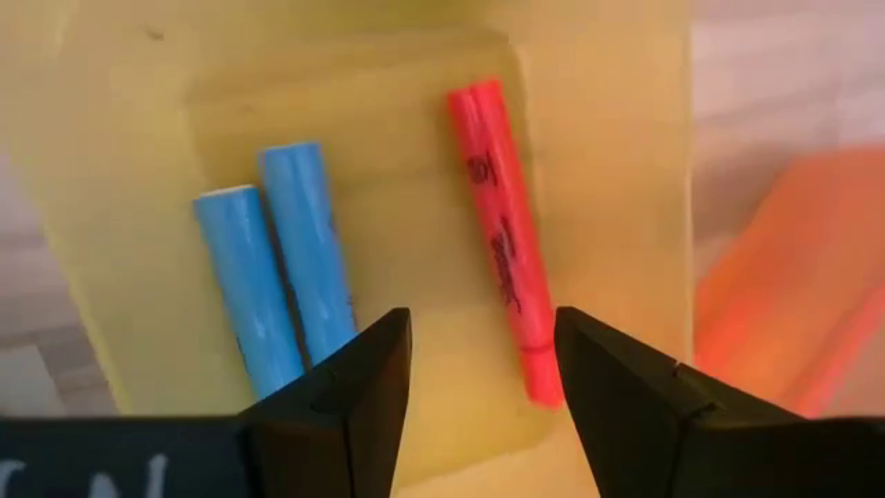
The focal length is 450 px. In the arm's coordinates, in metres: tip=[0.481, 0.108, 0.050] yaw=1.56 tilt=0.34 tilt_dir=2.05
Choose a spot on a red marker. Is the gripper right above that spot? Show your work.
Red marker: pixel (505, 256)
Where the gripper would land: (432, 282)
Error right in the picture: about 0.022 m
Error up in the picture: about 0.010 m
Picture right, in the arm's axes = (cos(yaw), sin(yaw)) = (cos(1.56), sin(1.56)) = (0.011, 1.000)
Picture up, in the arm's axes = (-sin(yaw), cos(yaw)) = (-1.000, 0.011)
Move = error right * picture right + error up * picture up = 0.022 * (0.011, 1.000) + 0.010 * (-1.000, 0.011) = (-0.010, 0.022) m
New position = tip + move = (0.481, 0.108) + (-0.010, 0.022) = (0.471, 0.130) m
Length of the move = sqrt((-0.010)^2 + 0.022^2) = 0.024 m
Lined up (within 0.02 m)? 0.024 >= 0.02, so no
